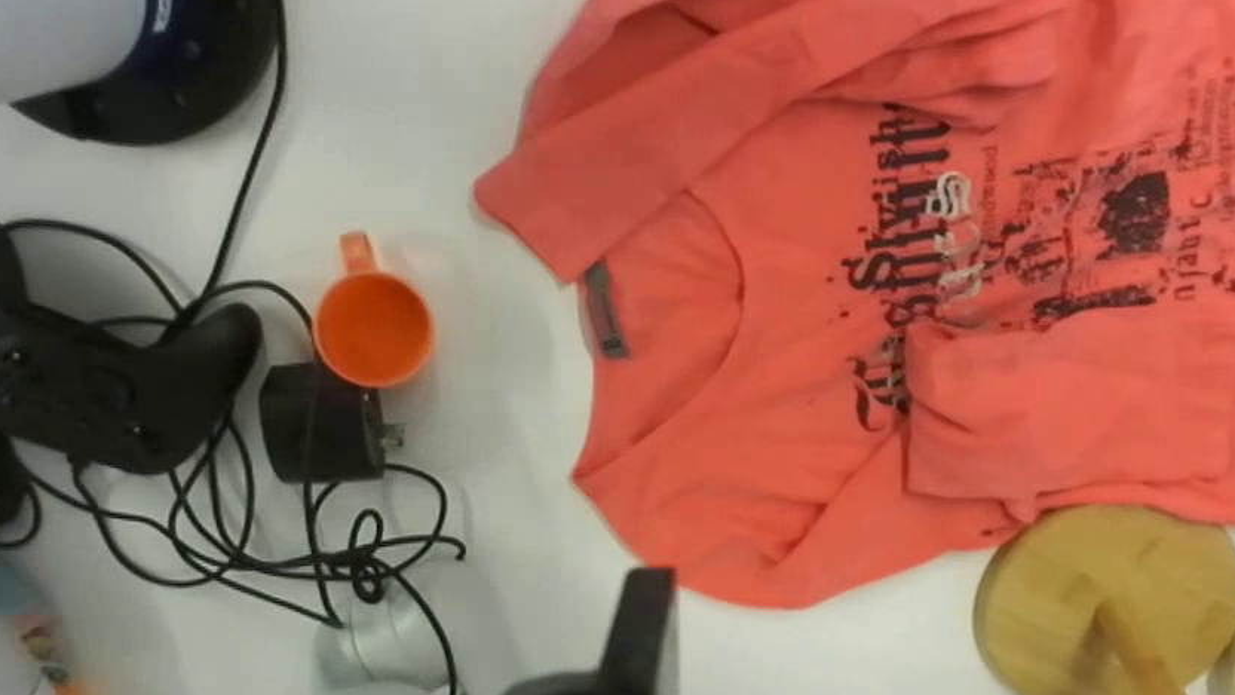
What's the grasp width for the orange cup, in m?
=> 0.057
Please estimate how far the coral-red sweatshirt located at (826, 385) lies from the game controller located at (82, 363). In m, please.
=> 0.377
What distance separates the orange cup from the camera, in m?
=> 0.555
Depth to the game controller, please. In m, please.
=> 0.538
